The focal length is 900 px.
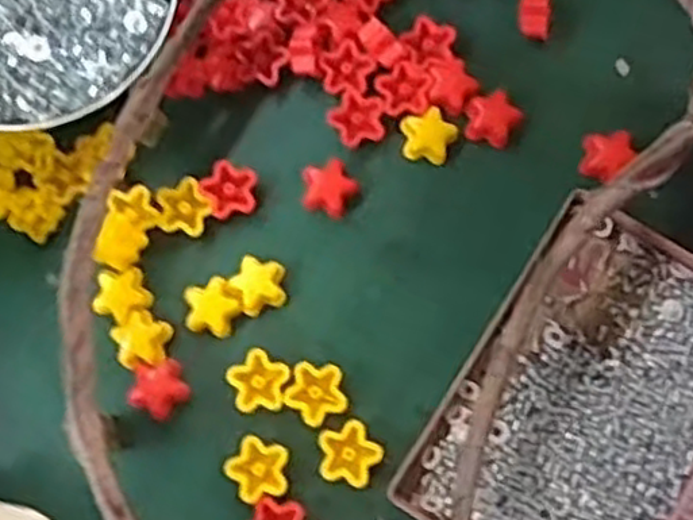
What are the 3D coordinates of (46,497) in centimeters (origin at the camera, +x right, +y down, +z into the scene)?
(-13.6, 10.7, 41.4)

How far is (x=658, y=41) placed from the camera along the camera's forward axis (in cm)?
42.7

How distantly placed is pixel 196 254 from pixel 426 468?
141 millimetres

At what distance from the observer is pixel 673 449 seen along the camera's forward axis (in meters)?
0.390

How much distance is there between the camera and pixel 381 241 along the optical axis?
421 mm

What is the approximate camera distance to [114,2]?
15.55 inches

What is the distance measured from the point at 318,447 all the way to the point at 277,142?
14.3 centimetres

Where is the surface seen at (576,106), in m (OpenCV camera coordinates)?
(0.109, -0.074, 0.426)

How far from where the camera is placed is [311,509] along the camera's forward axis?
1.310ft

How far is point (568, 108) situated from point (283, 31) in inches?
5.57

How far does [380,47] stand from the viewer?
1.368 ft

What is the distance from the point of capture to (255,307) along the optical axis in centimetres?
41.0

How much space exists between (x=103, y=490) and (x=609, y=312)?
0.229 m

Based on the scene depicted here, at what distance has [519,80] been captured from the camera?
1.395 feet

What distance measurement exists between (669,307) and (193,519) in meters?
0.232

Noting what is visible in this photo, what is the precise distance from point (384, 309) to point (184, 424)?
105mm

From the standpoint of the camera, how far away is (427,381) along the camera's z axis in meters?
0.411

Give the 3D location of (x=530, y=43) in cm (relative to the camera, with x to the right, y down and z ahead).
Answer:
(8.9, -10.5, 43.0)
